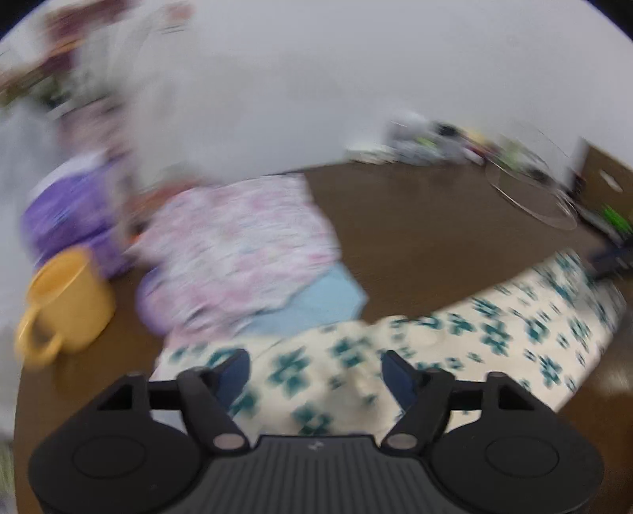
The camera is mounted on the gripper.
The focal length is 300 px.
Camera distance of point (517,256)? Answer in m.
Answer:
Somewhere near 0.377 metres.
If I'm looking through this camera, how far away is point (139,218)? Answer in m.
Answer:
I'd estimate 0.398 metres.
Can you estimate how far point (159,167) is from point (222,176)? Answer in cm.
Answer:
About 13.5 centimetres, straight-line.
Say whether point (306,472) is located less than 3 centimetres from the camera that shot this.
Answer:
No
